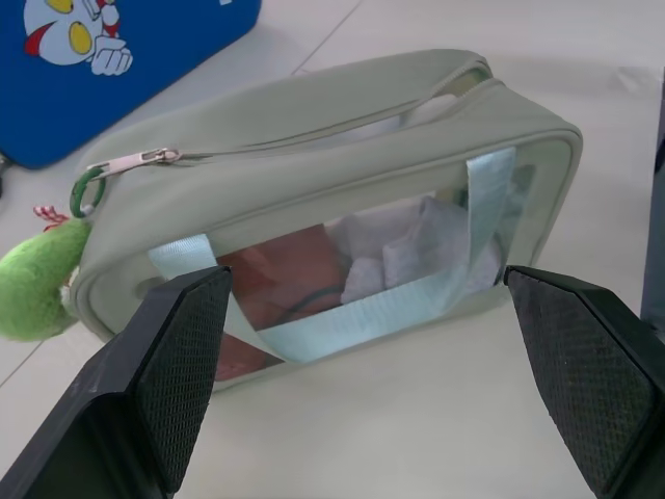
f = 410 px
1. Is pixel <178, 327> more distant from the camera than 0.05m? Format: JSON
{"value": true}
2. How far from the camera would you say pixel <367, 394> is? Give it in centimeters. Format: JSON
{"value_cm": 25}
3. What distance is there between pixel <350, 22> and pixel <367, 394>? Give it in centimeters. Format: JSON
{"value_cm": 49}
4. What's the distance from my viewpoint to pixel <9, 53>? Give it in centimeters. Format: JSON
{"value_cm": 33}
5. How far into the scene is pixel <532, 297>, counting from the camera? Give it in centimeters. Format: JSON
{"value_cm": 9}
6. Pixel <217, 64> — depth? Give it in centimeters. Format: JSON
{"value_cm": 50}
